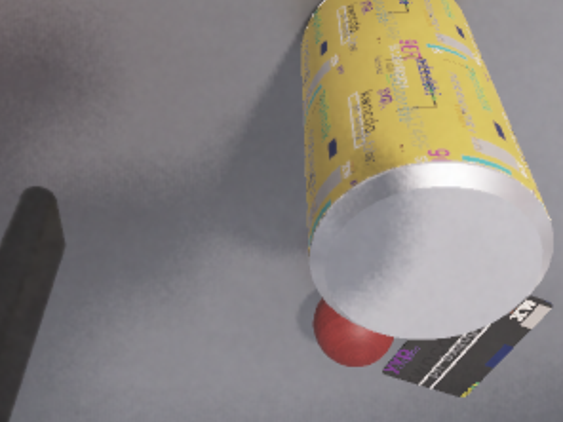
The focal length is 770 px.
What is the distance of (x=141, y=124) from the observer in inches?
12.85

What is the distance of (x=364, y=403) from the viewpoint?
45.7 centimetres

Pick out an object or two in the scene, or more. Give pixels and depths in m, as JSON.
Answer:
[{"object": "card", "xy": [465, 354], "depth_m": 0.426}, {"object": "ball", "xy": [347, 339], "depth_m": 0.362}, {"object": "can", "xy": [413, 168], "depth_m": 0.191}]

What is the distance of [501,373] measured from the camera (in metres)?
0.438

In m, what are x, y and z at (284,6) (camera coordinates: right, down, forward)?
(0.001, -0.079, 0.289)

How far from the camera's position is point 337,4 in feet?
0.891

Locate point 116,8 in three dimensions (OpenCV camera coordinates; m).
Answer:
(-0.064, -0.079, 0.290)

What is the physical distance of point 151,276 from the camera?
0.388 m

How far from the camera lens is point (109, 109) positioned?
1.053 feet

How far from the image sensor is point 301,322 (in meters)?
0.410

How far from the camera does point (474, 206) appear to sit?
19.5 centimetres
